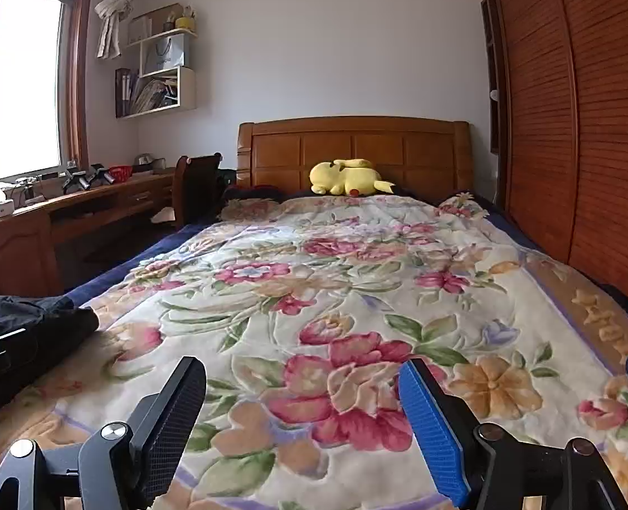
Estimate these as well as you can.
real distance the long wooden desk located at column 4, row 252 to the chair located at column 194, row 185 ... 0.84 m
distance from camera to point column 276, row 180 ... 1.98 m
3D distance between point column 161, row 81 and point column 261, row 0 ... 0.81 m
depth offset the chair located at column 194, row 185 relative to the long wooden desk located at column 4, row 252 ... 0.58 m
